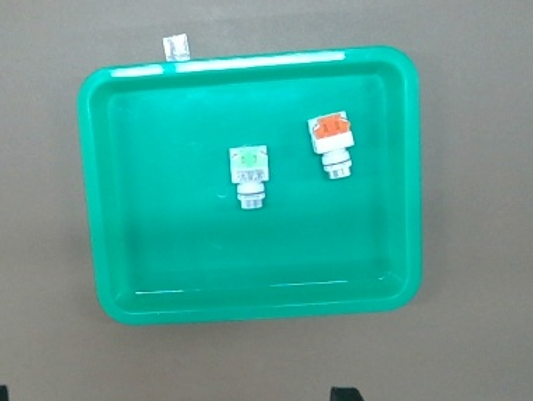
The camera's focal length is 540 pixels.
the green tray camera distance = 57.5 centimetres
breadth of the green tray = 33.2 centimetres
